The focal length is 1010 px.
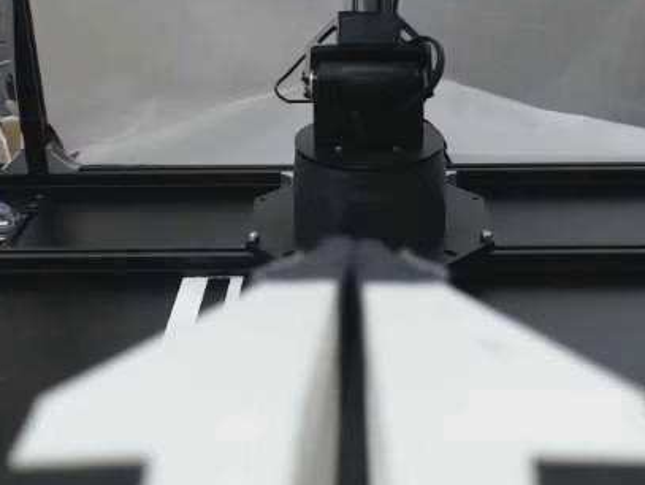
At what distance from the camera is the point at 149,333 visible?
693mm

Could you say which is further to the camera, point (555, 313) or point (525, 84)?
point (525, 84)

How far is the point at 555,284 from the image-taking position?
0.734 m

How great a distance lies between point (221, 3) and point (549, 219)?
369mm

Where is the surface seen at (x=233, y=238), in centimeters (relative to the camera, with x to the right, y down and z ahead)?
(-7.1, -0.3, 81.1)

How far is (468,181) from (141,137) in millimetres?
341

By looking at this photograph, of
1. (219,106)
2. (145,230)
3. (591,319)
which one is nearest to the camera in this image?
(591,319)

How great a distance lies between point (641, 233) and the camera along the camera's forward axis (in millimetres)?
802

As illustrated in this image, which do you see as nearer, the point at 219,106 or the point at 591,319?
the point at 591,319

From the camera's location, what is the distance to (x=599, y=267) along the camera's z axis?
29.54 inches

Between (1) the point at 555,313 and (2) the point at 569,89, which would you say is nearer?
(1) the point at 555,313

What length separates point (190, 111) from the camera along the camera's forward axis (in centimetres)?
100.4

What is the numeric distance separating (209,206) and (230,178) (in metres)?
0.042

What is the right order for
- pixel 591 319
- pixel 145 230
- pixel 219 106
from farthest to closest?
pixel 219 106 → pixel 145 230 → pixel 591 319

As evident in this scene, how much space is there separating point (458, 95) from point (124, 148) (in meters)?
0.343

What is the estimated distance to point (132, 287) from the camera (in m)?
0.747

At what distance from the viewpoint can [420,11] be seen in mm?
983

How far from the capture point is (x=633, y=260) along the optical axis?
749 mm

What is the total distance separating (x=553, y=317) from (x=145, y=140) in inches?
19.37

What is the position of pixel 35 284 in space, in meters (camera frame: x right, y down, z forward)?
(-0.213, 0.031, 0.756)

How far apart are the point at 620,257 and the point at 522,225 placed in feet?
0.312

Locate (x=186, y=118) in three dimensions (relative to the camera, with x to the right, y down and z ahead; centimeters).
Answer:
(-13.6, -12.4, 100.9)

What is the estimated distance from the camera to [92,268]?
30.09 inches
